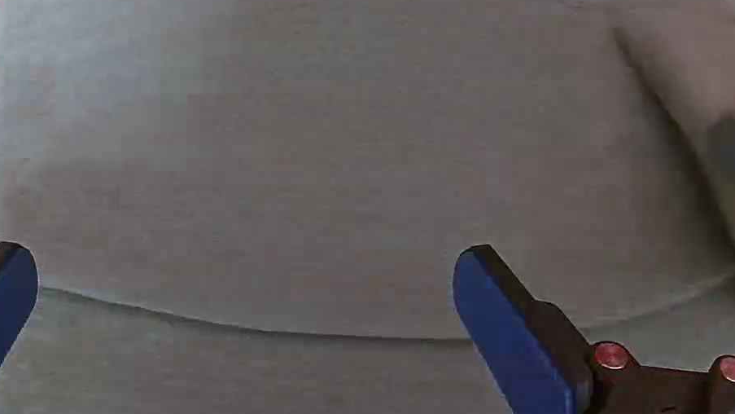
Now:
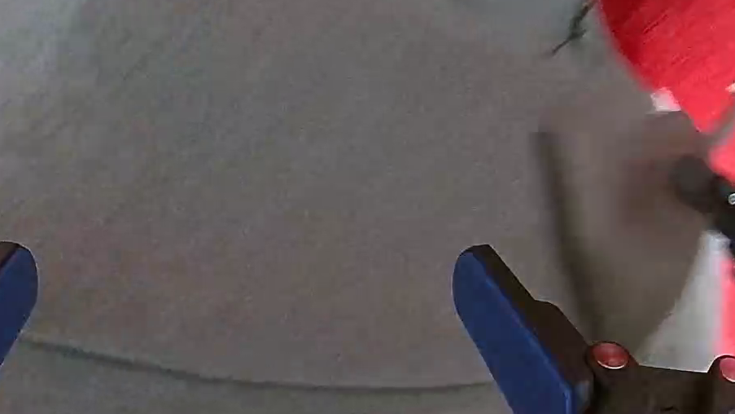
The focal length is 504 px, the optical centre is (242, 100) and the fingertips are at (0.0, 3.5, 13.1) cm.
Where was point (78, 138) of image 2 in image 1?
[89, 111]
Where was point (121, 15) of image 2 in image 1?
out of view
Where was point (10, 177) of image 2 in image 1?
[29, 155]
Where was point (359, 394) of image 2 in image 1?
[404, 344]
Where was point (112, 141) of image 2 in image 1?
[124, 110]
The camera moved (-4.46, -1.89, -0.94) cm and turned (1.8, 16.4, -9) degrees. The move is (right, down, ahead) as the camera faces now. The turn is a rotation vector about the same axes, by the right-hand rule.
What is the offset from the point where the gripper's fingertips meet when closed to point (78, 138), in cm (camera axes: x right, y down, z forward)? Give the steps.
In image 1: (89, 111)
Lens distortion: small
With the camera's turn undone = (89, 111) rotated by (-1.8, -16.4, 9) degrees = (-90, 90)
Shift in x = -90 - 78 = -168 px
Pixels from centre = -90 - 242 = -332 px
Depth = (focal length * move right - pixels from centre * move ahead) / shift = (504 * (-4.46) - (-332) * (-0.94)) / (-168) = (-2247.84 - 312.08) / (-168) = -2559.92 / (-168) = 15.2 cm
Right of the camera ~ -5.2 cm
Down from the camera ~ 1.2 cm
From the fingertips = (right, down, depth) - fingertips = (-5.2, 1.2, 15.2) - (0.0, 3.5, 13.1) = (-5.2, -2.3, 2.1) cm
Between the fingers? no
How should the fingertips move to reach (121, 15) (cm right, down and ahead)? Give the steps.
In image 1: out of view, so can't triangulate
Depth ~ 16.7 cm
Right of the camera = (x - centre x) * depth / focal length = (121 - 242) * 16.7 / 504 = -4.0 cm
Down from the camera = (y - centre y) * depth / focal length = (15 - 100) * 16.7 / 504 = -2.8 cm
From the fingertips = (right, down, depth) - fingertips = (-4.0, -2.8, 16.7) - (0.0, 3.5, 13.1) = (-4.0, -6.3, 3.6) cm
Between the fingers? no
